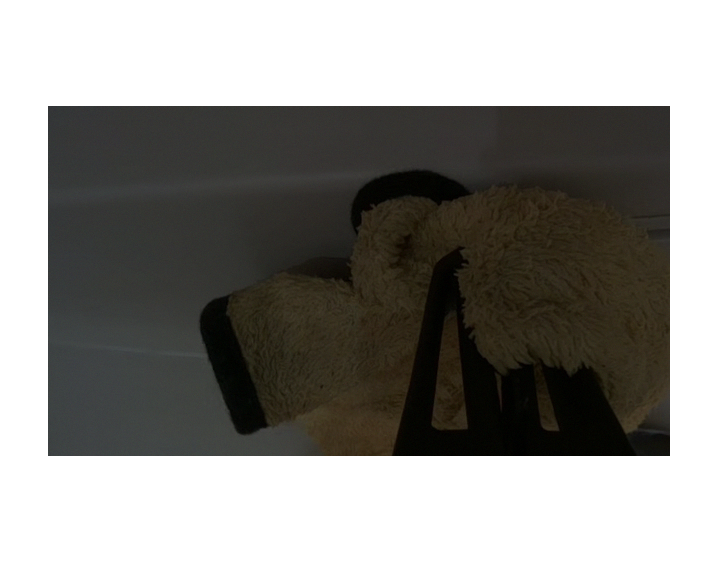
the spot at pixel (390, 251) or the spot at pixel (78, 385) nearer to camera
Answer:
The spot at pixel (390, 251)
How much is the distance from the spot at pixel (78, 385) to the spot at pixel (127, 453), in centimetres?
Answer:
3.6 cm
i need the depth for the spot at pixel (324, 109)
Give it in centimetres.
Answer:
17.7 cm
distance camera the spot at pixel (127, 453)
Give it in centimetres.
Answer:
25.0 cm
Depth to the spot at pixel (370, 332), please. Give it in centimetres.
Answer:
16.4 cm
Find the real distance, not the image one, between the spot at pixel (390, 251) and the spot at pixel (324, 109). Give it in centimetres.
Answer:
5.3 cm
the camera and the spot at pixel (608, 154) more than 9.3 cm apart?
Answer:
Yes
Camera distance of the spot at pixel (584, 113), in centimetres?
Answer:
15.7 cm
